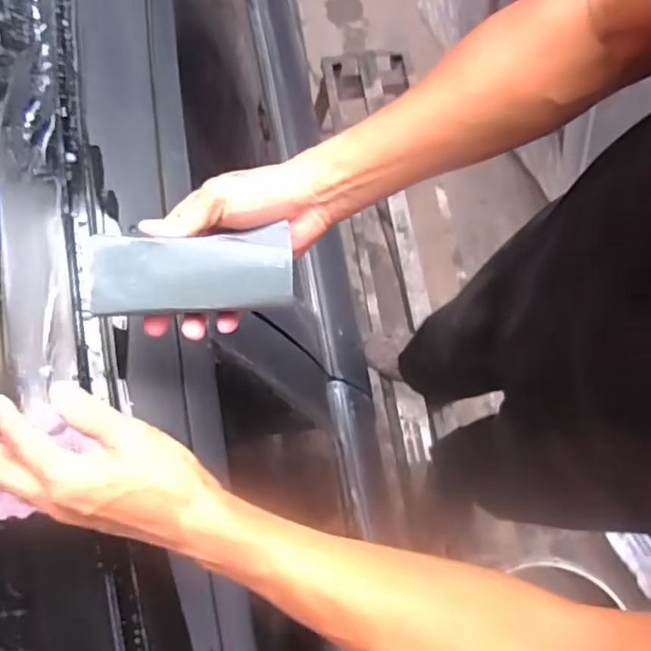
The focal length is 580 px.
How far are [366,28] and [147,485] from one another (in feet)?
7.40

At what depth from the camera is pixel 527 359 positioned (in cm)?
53.4

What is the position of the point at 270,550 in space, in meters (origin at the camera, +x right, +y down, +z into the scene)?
(-0.033, 0.136, 0.353)

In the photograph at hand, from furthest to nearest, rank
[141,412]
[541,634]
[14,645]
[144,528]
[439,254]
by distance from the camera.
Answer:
[439,254] > [141,412] > [14,645] > [144,528] > [541,634]

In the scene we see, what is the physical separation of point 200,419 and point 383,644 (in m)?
0.30

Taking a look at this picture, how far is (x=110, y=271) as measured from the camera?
0.40m

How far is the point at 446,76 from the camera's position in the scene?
408 millimetres

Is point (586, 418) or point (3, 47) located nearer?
point (586, 418)

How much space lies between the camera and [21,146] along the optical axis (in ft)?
1.82

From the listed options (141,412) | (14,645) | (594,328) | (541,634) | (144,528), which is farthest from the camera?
(141,412)

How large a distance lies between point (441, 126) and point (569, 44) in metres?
0.09

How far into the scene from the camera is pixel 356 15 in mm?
2231

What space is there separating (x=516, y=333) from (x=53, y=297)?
428mm

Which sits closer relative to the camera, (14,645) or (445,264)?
(14,645)

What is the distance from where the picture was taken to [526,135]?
1.372ft

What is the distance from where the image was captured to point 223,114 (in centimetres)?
159.8

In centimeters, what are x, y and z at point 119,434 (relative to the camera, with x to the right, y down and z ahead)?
(-13.2, 7.0, 37.4)

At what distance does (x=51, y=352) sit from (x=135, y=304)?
16.4cm

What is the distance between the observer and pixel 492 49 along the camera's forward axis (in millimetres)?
393

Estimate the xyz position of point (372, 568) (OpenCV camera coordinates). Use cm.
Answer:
(2.8, 14.6, 34.9)

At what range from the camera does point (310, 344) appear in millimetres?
904

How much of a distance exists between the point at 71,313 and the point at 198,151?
1.15 metres

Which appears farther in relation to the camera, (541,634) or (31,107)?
(31,107)
